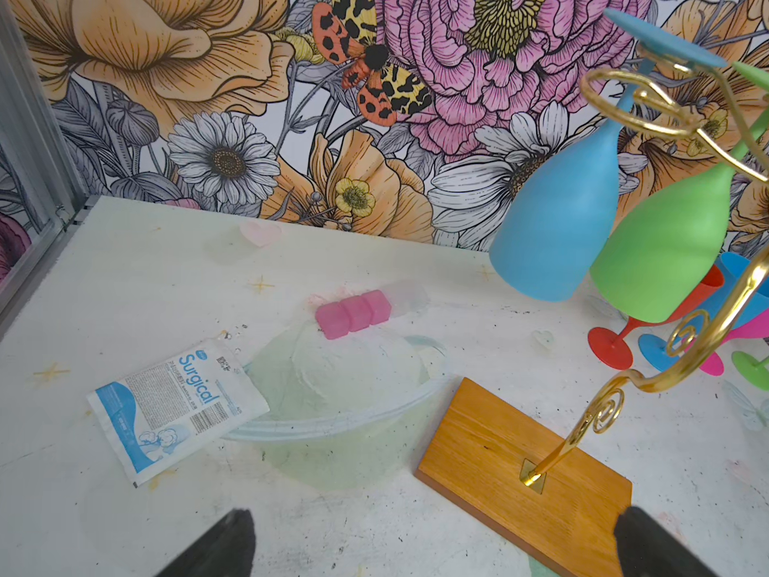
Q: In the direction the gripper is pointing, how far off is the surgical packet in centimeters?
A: 20.9 centimeters
